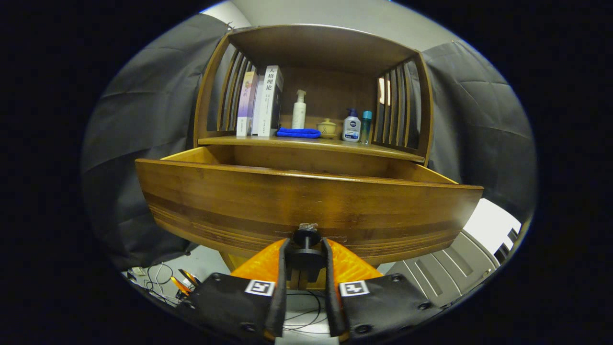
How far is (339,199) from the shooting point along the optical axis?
0.144m

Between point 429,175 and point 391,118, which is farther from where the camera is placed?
point 391,118

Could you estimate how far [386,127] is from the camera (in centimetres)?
48.9

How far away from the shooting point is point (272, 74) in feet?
1.145

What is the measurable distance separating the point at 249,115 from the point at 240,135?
76 mm

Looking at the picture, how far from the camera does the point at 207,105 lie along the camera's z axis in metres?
0.262

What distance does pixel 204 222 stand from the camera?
0.512 feet

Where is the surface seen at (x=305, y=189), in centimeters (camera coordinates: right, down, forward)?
(-0.4, 1.2, 14.1)

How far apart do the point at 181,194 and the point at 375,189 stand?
0.222 m

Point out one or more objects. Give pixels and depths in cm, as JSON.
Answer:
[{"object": "folded blue cloth", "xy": [298, 132], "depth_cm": 44.8}, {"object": "small tan pot", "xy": [328, 128], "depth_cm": 50.8}, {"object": "slim teal bottle", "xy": [366, 126], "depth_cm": 51.4}, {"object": "white pump bottle", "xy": [299, 111], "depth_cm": 47.9}, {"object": "countertop stand books", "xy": [265, 104], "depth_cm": 38.1}, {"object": "wooden drawer", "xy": [307, 201], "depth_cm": 14.5}]

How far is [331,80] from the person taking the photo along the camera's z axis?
0.521 m

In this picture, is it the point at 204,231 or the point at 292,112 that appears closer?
the point at 204,231

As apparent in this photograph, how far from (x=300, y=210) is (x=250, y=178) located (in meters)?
0.059

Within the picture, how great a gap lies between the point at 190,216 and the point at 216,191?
0.236ft

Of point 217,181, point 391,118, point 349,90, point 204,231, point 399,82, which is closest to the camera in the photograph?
point 217,181

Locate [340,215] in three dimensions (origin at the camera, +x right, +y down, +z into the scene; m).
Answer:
(0.029, 0.042, 0.150)

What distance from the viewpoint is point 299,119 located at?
0.487 m

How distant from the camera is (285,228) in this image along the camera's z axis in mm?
154
